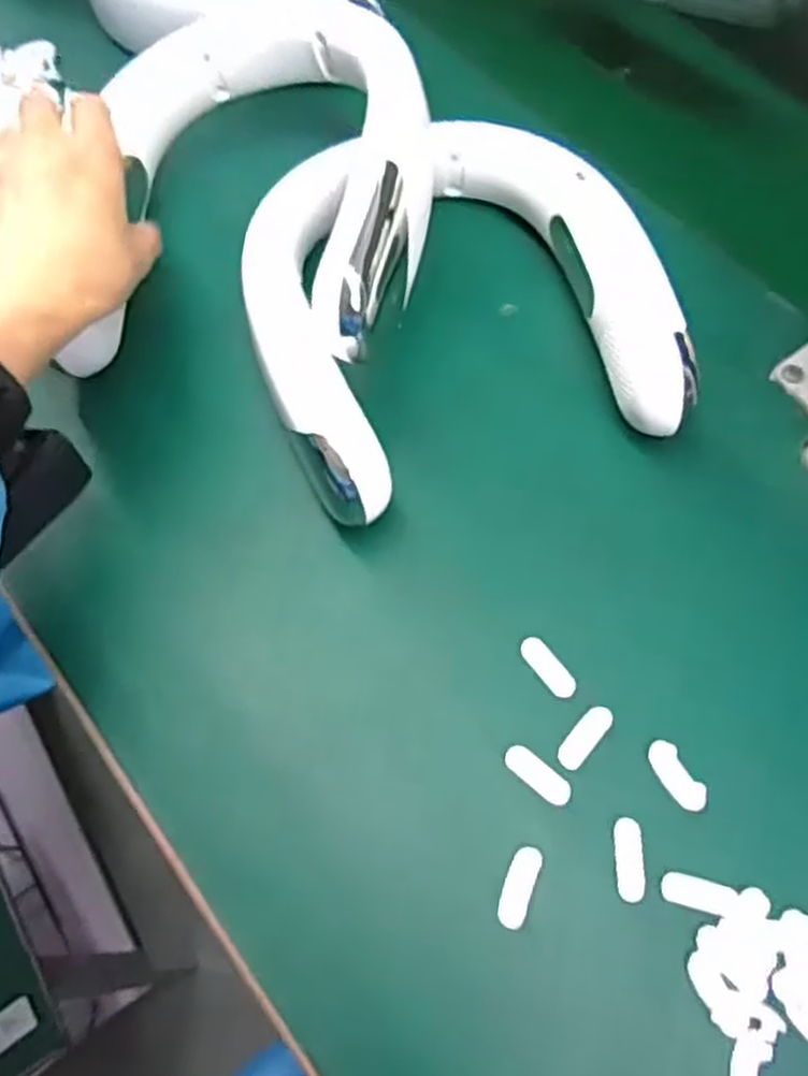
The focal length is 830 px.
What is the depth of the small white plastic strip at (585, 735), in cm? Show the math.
Edge pixels: (607, 708), (562, 767)
Physical span ≈ 2.9 cm
Span in the image = √((607 - 562)² + (767 - 708)²) = 74 px
Depth = focal length · physical span / span in the image = 830 · 2.9 / 74 = 32.5 cm
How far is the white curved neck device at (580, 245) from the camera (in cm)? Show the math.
Edge pixels: (259, 364), (654, 248)
Physical span ≈ 19.9 cm
Span in the image = √((654 - 259)² + (364 - 248)²) = 412 px
Depth = focal length · physical span / span in the image = 830 · 19.9 / 412 = 40.1 cm
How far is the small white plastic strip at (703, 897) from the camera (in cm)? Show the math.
Edge pixels: (661, 883), (734, 905)
Physical span ≈ 2.8 cm
Span in the image = √((734 - 661)² + (905 - 883)²) = 76 px
Depth = focal length · physical span / span in the image = 830 · 2.8 / 76 = 30.6 cm
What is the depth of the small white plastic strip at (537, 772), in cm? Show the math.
Edge pixels: (506, 750), (568, 802)
Physical span ≈ 3.2 cm
Span in the image = √((568 - 506)² + (802 - 750)²) = 81 px
Depth = focal length · physical span / span in the image = 830 · 3.2 / 81 = 32.8 cm
